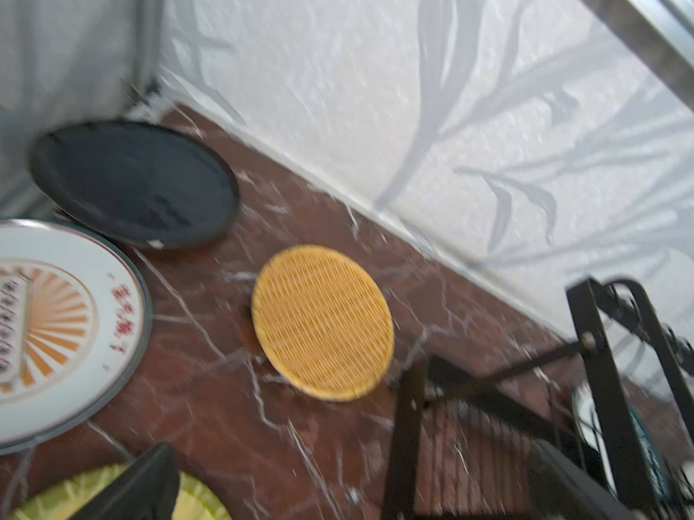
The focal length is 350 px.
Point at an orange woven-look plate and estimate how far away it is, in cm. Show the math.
Position in the image: (320, 307)
Endpoints: (265, 265), (380, 379)
Span in the image = sqrt((380 - 265)**2 + (379 - 265)**2) = 162 px
Actual span ~ 17.8 cm
Depth = focal length * actual span / span in the image = 350 * 17.8 / 162 = 38.5 cm
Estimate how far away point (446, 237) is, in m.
0.619
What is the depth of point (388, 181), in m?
0.566
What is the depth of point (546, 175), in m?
0.510
